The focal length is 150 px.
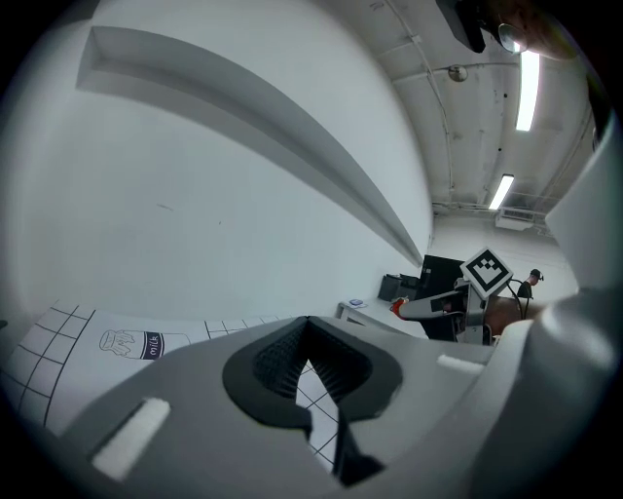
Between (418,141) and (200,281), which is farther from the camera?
(418,141)

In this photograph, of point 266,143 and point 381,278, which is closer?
point 266,143

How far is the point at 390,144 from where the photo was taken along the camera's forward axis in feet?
2.912

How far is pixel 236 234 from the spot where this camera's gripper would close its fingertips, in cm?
44.5

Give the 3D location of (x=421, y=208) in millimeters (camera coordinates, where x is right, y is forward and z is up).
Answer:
(1656, 1839, 589)

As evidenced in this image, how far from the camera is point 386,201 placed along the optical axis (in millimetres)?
868

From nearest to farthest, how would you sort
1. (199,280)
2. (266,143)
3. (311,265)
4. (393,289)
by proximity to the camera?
(199,280) < (266,143) < (311,265) < (393,289)

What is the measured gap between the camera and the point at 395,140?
969 millimetres

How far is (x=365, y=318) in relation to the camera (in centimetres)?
81.3

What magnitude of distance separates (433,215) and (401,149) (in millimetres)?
3811

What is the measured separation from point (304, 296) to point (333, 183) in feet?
1.977

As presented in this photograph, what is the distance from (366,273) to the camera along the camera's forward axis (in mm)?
1121

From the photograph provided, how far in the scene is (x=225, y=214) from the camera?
431 millimetres

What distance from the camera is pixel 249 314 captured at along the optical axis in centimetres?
52.3

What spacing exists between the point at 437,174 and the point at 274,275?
3535 mm

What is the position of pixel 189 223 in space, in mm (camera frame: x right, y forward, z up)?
(-356, 362, 71)

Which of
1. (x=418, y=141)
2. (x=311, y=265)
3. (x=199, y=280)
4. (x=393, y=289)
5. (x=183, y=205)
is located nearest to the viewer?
(x=183, y=205)

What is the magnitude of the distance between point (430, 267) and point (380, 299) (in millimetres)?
567

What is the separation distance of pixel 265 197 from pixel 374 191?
633 millimetres

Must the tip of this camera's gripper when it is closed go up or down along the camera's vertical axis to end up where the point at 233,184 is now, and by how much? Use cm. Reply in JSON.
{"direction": "up", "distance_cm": 26.1}

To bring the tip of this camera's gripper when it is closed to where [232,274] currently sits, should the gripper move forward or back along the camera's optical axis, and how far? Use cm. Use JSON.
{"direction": "forward", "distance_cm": 35.9}

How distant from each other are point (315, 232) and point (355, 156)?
0.400 metres

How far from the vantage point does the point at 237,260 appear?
475mm

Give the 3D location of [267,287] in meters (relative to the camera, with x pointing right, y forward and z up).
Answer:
(-0.170, 0.566, -0.162)

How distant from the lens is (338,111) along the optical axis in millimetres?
485

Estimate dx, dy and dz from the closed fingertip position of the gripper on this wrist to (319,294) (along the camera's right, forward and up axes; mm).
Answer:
(48, 669, -204)

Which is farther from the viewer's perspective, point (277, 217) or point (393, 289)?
point (393, 289)
